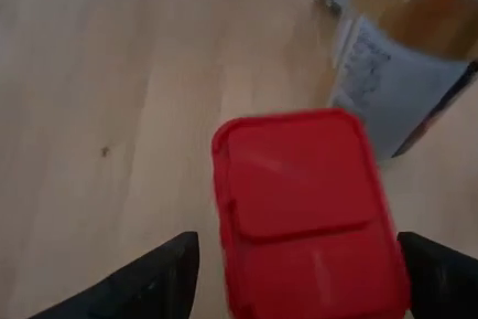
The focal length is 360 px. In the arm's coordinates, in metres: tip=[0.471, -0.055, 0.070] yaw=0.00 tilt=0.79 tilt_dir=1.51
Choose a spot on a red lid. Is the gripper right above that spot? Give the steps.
Red lid: pixel (316, 283)
Going straight down, the gripper lands at: (299, 249)
Offset right in the picture ~ 0.001 m
Offset up in the picture ~ -0.013 m
Picture right, in the arm's axes = (cos(yaw), sin(yaw)) = (cos(0.00), sin(0.00)) = (1.000, 0.000)
Picture up, in the arm's axes = (-sin(yaw), cos(yaw)) = (0.000, 1.000)
Move = offset right * picture right + offset up * picture up = 0.001 * (1.000, 0.000) + (-0.013) * (0.000, 1.000) = (0.001, -0.013) m
Goal = tip + move = (0.471, -0.055) + (0.001, -0.013) = (0.472, -0.068) m
Distance to move = sqrt(0.001**2 + (-0.013)**2) = 0.013 m
Lined up (within 0.02 m)? 0.013 < 0.02, so yes
